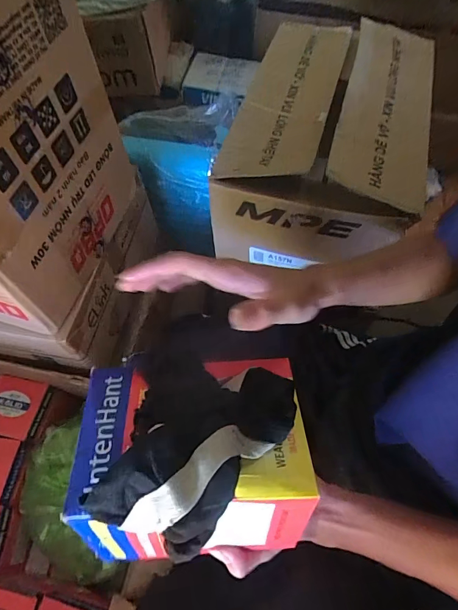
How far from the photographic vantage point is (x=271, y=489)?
253mm

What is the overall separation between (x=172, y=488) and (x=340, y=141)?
0.506 m

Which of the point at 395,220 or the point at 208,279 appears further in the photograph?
the point at 395,220

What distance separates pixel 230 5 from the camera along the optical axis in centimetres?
171.0

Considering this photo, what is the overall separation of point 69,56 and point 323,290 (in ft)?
1.424

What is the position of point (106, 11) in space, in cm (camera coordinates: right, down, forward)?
(-36.2, -87.0, 111.9)

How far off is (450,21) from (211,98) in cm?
78.7

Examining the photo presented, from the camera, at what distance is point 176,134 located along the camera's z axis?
92.3 cm

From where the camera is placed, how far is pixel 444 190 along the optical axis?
145.0 cm

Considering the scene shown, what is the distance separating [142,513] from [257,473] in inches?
3.20

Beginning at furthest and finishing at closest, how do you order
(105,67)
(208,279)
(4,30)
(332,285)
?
(105,67)
(4,30)
(332,285)
(208,279)

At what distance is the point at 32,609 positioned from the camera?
2.117 ft

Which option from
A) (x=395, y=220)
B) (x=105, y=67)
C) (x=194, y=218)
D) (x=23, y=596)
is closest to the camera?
(x=395, y=220)

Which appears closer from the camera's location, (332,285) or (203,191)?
(332,285)

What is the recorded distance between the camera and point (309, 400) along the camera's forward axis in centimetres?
53.7

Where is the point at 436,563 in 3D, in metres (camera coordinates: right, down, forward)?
(0.194, 0.242, 0.353)

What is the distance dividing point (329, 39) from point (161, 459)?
815 millimetres

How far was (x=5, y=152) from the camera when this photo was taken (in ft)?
1.357

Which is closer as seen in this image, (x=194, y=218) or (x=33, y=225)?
(x=33, y=225)

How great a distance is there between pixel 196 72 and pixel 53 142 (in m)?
1.064

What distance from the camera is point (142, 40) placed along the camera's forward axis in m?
1.225

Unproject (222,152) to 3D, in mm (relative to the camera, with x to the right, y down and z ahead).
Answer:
(-10, -230, 569)

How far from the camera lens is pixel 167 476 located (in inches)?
8.31
